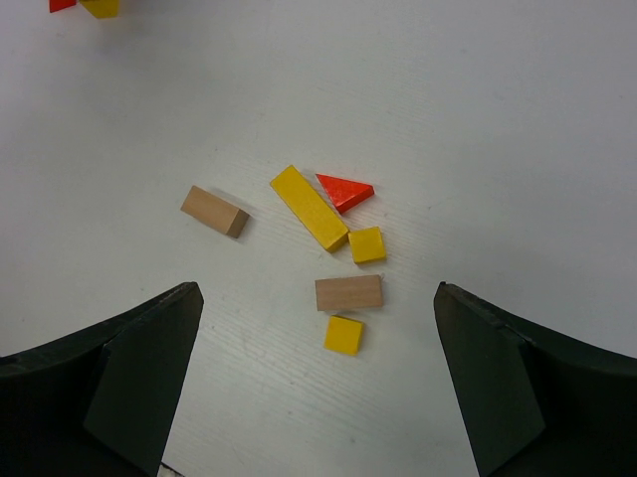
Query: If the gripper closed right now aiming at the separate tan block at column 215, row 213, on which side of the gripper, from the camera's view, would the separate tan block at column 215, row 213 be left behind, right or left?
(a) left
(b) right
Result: (a)
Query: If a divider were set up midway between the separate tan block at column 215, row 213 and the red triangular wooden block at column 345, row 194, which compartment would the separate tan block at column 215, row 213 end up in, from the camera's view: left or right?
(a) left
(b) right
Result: (a)
